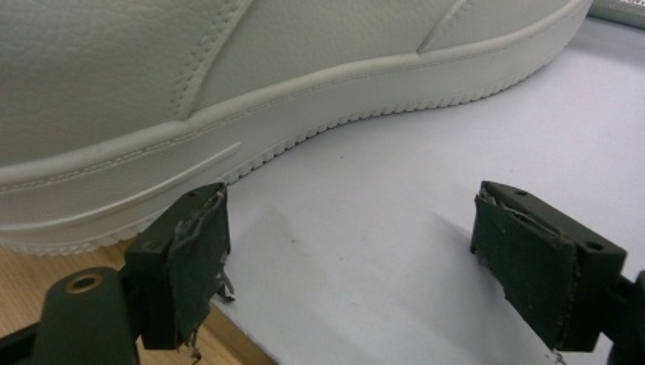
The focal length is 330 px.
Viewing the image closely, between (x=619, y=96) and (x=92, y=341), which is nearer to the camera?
(x=92, y=341)

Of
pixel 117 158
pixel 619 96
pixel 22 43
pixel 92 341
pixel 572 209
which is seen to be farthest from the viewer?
pixel 619 96

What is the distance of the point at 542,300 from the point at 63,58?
4.28 inches

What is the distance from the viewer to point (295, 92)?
0.357 feet

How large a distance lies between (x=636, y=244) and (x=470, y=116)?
7.1cm

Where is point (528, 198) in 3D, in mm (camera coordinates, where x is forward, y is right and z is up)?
(79, 50, -4)

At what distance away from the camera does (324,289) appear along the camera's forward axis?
0.319ft

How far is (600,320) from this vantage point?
0.196ft

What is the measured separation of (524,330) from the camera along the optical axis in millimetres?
81

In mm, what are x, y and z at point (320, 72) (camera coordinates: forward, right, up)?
(109, -1, 36)

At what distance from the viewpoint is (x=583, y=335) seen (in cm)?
6.1

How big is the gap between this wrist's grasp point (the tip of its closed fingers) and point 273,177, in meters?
0.030

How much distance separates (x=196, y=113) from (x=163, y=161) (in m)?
0.018

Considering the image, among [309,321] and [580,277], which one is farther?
[309,321]

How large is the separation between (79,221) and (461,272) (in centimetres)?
11.4

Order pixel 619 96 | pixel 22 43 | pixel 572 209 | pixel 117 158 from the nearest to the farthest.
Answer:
pixel 22 43 < pixel 117 158 < pixel 572 209 < pixel 619 96

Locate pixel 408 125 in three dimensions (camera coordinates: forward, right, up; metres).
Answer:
(0.139, 0.036, 0.024)

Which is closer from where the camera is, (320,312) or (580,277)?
(580,277)

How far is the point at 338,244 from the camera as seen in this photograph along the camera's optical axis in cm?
10.6

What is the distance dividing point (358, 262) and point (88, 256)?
0.084 metres

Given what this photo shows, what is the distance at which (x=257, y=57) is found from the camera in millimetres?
93

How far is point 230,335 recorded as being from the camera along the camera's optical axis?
91mm

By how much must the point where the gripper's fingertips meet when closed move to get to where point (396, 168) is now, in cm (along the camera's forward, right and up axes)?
(1.3, 1.9, 1.2)

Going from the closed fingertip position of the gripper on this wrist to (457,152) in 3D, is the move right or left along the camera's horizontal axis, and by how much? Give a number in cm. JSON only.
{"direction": "right", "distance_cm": 4.4}

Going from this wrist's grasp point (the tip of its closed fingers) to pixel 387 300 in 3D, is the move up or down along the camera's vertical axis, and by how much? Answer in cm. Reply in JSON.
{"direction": "down", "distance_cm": 2.8}

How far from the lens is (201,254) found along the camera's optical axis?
0.069m

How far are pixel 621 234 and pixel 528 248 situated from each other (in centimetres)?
6.5
